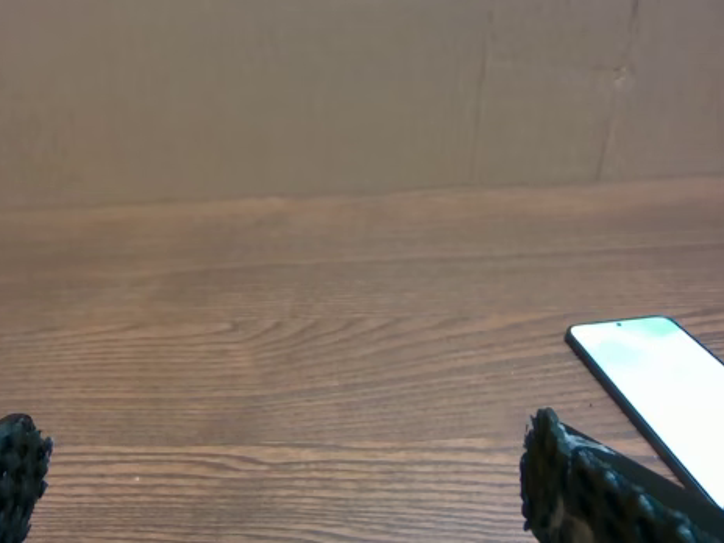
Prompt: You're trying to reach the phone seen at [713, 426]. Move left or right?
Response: right

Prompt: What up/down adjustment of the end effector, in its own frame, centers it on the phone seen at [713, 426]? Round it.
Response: down: 13 cm

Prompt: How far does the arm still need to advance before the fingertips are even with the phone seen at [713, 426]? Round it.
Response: roughly 14 cm

